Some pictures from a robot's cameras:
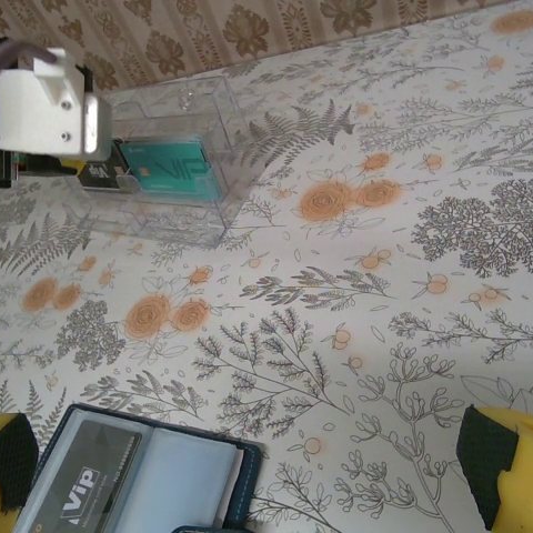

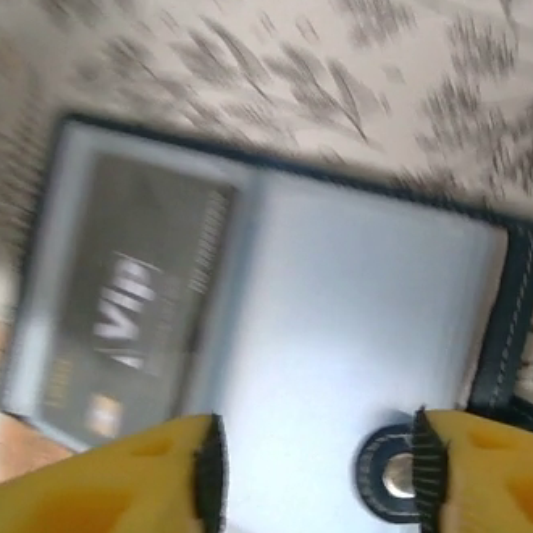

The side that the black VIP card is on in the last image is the left.
